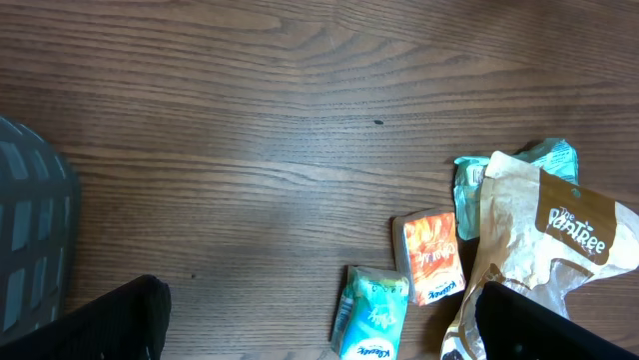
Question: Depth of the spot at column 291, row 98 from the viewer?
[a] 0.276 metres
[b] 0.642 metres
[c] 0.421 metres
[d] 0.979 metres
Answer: [a] 0.276 metres

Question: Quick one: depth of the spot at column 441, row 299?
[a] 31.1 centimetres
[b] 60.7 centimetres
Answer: [a] 31.1 centimetres

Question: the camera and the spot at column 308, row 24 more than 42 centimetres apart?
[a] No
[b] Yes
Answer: [a] No

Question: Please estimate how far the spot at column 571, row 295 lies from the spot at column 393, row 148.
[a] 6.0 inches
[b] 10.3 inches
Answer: [b] 10.3 inches

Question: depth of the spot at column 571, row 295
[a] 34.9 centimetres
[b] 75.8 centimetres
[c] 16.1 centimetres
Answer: [a] 34.9 centimetres

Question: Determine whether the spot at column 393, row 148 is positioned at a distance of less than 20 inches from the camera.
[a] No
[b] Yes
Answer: [b] Yes

